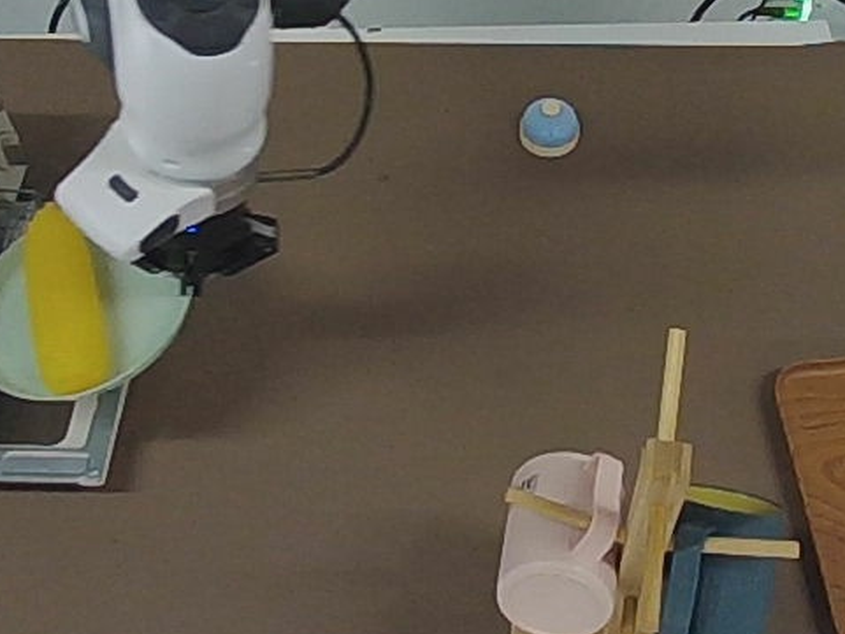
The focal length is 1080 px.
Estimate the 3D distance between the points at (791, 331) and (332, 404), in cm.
43.4
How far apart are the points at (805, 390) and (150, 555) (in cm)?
58.3
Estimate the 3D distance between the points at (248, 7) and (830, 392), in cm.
63.9
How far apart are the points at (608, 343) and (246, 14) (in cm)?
53.6
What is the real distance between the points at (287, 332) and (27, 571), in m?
0.293
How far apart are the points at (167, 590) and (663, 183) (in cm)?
61.2
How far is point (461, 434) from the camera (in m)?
0.960
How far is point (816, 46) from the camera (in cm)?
124.9
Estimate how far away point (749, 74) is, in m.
1.224
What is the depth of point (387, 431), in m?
0.961
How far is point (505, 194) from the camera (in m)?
1.116
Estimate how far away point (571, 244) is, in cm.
108.1
